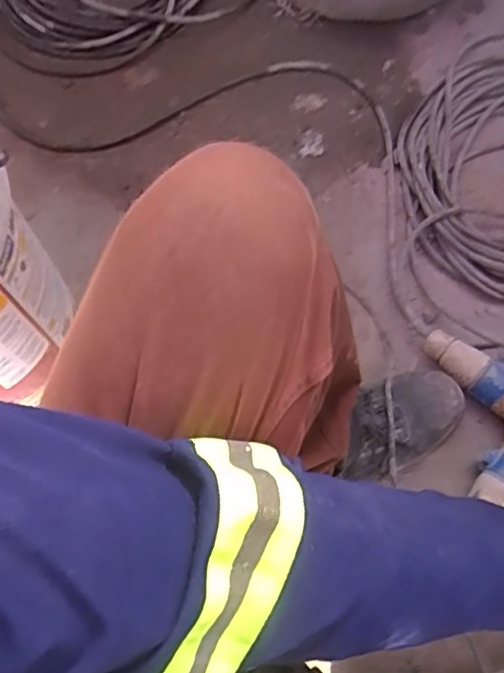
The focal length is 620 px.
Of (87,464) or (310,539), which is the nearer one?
(87,464)

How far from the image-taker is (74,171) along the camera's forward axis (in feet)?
3.303

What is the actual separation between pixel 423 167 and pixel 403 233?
10.5 cm

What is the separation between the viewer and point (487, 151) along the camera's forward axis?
92.7cm

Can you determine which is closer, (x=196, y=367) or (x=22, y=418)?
(x=22, y=418)

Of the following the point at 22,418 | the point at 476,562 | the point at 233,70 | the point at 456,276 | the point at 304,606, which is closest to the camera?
the point at 22,418

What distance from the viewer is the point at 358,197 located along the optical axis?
3.014 feet

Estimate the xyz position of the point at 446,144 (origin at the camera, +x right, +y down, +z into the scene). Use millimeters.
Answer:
(284, -275, 926)

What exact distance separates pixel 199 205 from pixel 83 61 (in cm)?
90.7

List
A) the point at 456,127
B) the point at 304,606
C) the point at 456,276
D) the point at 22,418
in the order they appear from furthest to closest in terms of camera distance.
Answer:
the point at 456,127
the point at 456,276
the point at 304,606
the point at 22,418

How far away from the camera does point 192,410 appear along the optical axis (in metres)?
0.299

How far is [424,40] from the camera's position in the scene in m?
1.025

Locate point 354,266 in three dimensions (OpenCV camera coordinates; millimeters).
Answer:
(144, -95, 873)

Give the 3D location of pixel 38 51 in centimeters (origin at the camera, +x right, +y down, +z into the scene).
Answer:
(-34.6, -45.8, 108.4)

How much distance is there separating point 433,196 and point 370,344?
0.780 feet

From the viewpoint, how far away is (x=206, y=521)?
25.0 cm

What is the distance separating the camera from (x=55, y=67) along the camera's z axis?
42.45 inches

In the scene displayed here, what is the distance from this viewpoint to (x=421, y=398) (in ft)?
2.351

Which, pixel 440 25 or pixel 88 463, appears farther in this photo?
pixel 440 25

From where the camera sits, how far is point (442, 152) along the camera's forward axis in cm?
91.8

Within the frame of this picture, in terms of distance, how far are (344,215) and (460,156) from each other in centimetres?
19.2

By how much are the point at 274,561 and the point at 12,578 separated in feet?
0.397

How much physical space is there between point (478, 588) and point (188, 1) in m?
1.082
